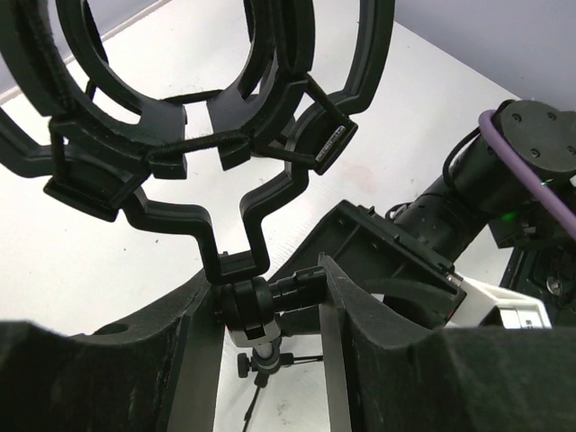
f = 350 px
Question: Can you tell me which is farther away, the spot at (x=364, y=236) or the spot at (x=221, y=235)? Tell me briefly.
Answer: Farther: the spot at (x=221, y=235)

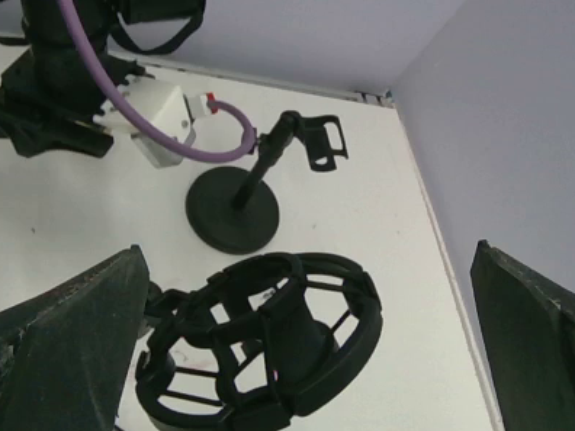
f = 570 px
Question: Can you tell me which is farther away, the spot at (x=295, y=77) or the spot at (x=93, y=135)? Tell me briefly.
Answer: Farther: the spot at (x=295, y=77)

